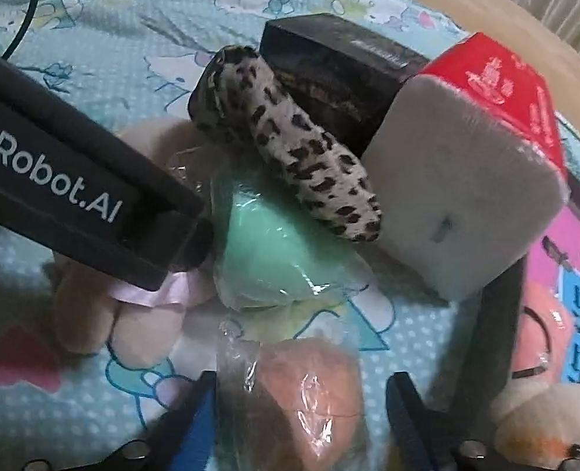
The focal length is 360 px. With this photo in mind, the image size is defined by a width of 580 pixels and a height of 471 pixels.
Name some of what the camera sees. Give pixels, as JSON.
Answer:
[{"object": "clear bag", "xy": [310, 415]}]

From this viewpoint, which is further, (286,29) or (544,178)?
(286,29)

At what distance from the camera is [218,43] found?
25.1cm

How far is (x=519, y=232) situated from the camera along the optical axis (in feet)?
0.39

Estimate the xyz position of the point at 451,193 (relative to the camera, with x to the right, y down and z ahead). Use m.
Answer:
(0.061, -0.017, 0.129)

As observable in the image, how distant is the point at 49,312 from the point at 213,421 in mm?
77

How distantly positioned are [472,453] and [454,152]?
0.323ft

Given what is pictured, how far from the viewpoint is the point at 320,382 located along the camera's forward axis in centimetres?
9.4

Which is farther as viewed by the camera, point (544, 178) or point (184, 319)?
point (184, 319)

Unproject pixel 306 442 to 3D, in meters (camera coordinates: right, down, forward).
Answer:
(0.004, 0.053, 0.082)

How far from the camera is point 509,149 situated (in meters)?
0.11

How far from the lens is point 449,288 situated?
0.16m

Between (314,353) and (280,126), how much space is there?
0.225ft

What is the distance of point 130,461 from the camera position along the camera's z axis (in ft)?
0.21

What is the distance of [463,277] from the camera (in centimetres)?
14.8

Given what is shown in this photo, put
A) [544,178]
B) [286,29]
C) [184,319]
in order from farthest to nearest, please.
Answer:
[286,29]
[184,319]
[544,178]

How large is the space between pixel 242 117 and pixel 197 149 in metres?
0.02

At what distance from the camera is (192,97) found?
0.11 metres
